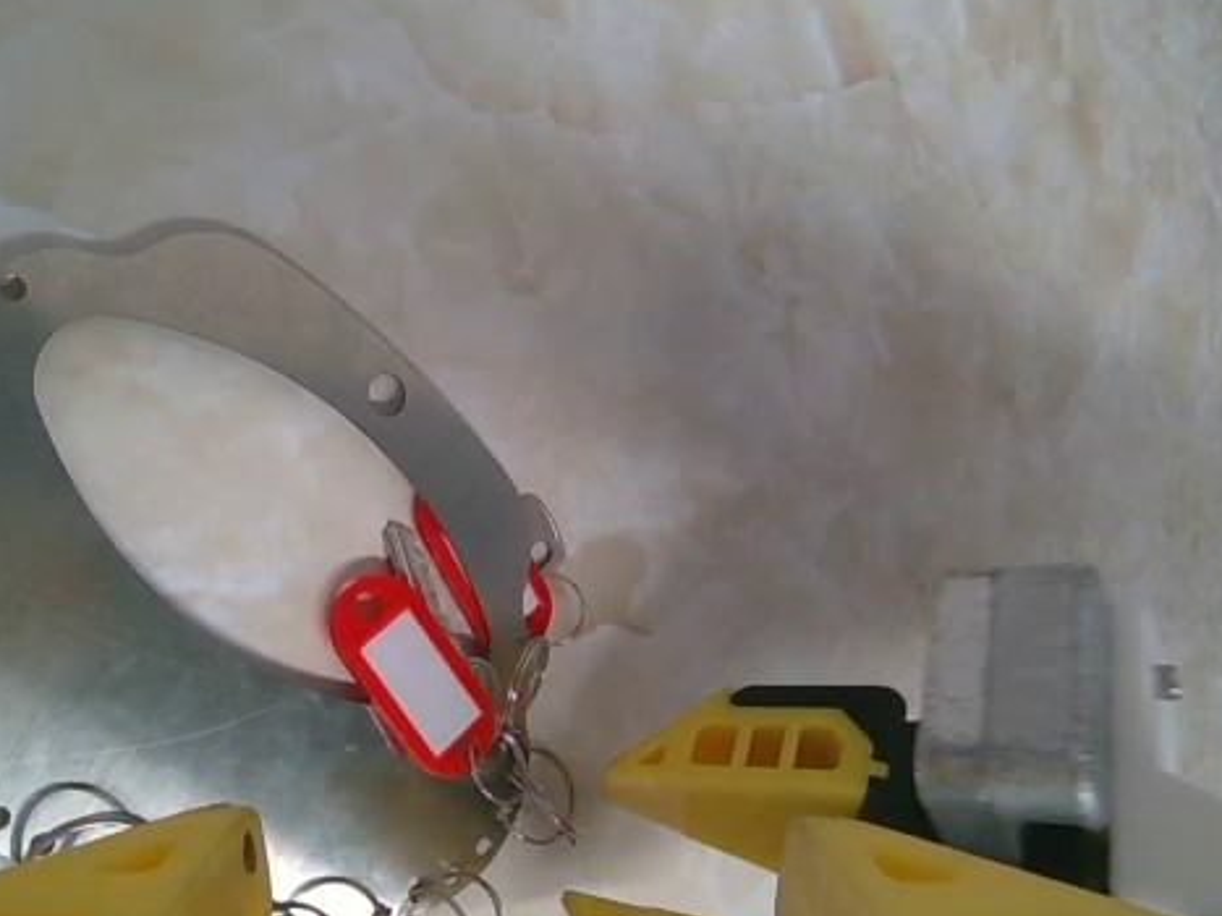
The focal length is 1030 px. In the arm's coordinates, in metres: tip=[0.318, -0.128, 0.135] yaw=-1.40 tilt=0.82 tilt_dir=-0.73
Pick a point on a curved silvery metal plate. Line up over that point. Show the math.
Curved silvery metal plate: at (53, 668)
Going straight down, the gripper lands at: (97, 678)
Offset right in the image ≈ -0.008 m
Offset up in the image ≈ 0.002 m
Image right, in the arm's axes = (cos(yaw), sin(yaw)) = (cos(-1.40), sin(-1.40)) = (0.170, -0.985)
Image up, in the arm's axes = (-sin(yaw), cos(yaw)) = (0.985, 0.170)
Move = offset right * image right + offset up * image up = -0.008 * (0.170, -0.985) + 0.002 * (0.985, 0.170) = (0.001, 0.008) m
Target = tip + move = (0.318, -0.128) + (0.001, 0.008) = (0.319, -0.120) m
Distance to move = sqrt(0.001^2 + 0.008^2) = 0.008 m
Lined up already (within 0.02 m)? 0.008 < 0.02, so yes
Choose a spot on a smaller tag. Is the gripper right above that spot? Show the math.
Smaller tag: at (419, 687)
Going straight down, the gripper lands at: (97, 678)
Offset right in the image ≈ 0.065 m
Offset up in the image ≈ -0.007 m
Image right, in the arm's axes = (cos(yaw), sin(yaw)) = (cos(-1.40), sin(-1.40)) = (0.170, -0.985)
Image up, in the arm's axes = (-sin(yaw), cos(yaw)) = (0.985, 0.170)
Move = offset right * image right + offset up * image up = 0.065 * (0.170, -0.985) + (-0.007) * (0.985, 0.170) = (0.004, -0.065) m
Target = tip + move = (0.318, -0.128) + (0.004, -0.065) = (0.322, -0.193) m
Distance to move = sqrt(0.004^2 + (-0.065)^2) = 0.065 m
Lined up (within 0.02 m)? 0.065 >= 0.02, so no
